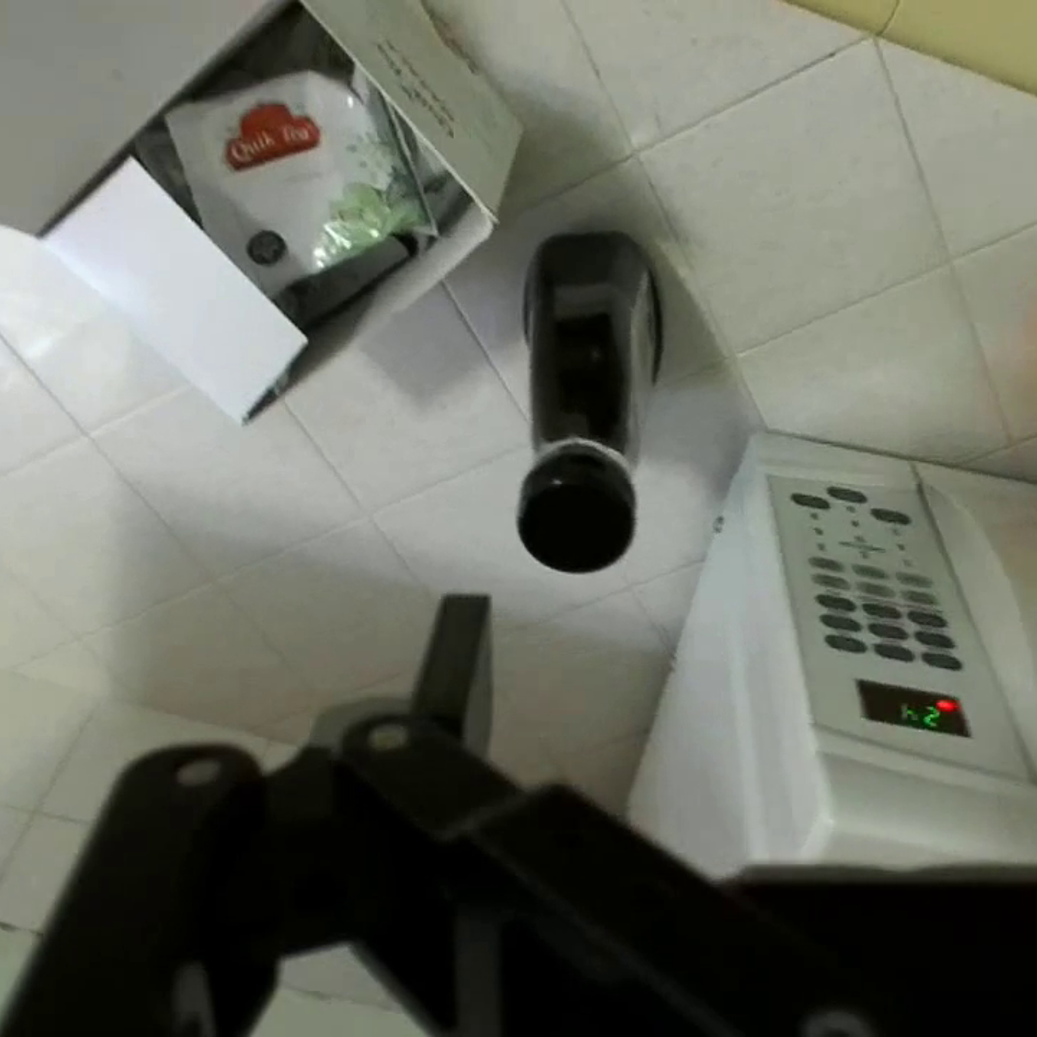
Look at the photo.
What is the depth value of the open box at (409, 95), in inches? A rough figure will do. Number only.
14
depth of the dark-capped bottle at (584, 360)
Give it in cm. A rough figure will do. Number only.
41
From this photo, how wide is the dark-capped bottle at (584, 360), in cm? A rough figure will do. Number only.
4
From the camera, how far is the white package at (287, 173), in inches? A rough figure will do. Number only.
15
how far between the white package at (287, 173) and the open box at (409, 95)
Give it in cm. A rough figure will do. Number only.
6
